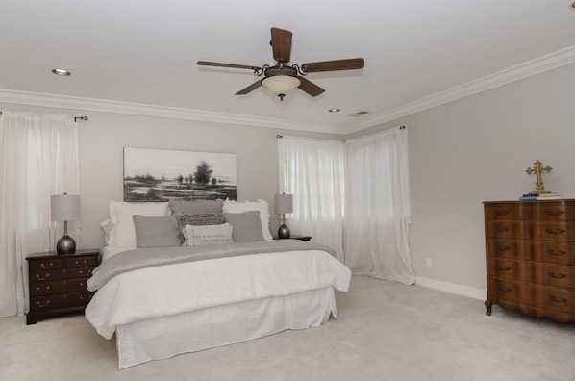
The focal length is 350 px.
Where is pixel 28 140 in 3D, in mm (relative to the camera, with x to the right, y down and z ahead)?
(-2915, -556, 3888)

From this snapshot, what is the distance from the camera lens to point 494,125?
12.6ft

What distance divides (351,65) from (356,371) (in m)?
2.11

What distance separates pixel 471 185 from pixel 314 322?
7.98 ft

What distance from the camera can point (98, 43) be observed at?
281cm

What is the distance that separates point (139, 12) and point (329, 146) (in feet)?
12.8

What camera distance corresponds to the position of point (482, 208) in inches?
155

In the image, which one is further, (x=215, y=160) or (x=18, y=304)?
(x=215, y=160)

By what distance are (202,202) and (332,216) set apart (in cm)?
231

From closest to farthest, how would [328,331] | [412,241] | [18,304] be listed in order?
[328,331], [18,304], [412,241]

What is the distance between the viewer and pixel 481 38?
290 cm

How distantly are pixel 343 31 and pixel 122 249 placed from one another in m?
2.96

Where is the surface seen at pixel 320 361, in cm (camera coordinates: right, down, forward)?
(24, 123, 249)

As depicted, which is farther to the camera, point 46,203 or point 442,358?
point 46,203

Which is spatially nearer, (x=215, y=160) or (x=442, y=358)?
(x=442, y=358)

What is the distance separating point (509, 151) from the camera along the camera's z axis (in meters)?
3.70

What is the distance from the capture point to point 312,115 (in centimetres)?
524

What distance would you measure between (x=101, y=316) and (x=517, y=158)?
407 cm

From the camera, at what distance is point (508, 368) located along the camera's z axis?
2320 millimetres

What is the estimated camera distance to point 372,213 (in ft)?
17.6

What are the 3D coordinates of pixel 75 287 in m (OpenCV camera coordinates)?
(-2.24, 1.02, 3.64)

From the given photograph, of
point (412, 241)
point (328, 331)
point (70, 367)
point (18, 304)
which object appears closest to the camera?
point (70, 367)

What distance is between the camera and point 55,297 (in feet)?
11.7
